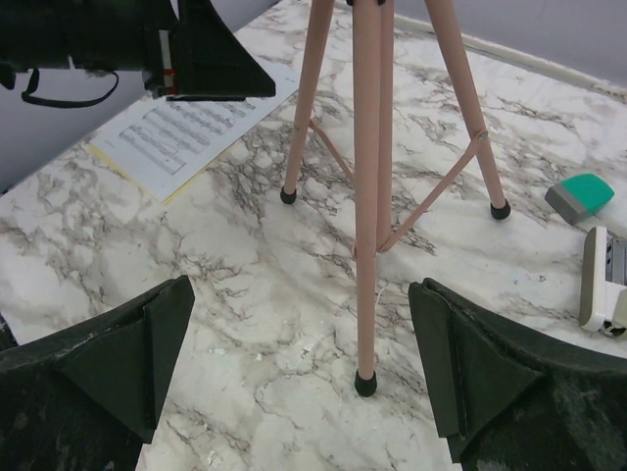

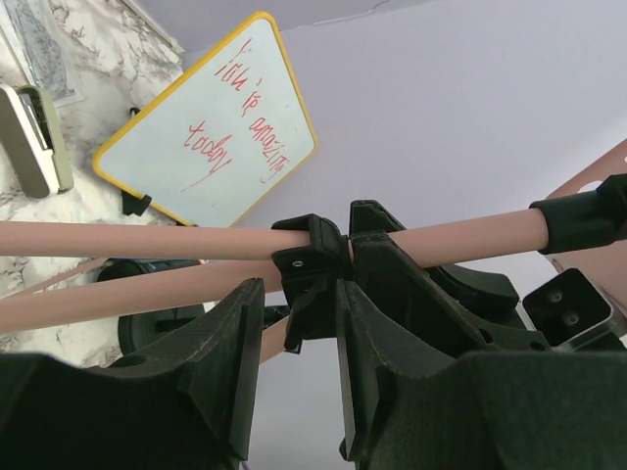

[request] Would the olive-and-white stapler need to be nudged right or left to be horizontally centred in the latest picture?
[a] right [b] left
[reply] a
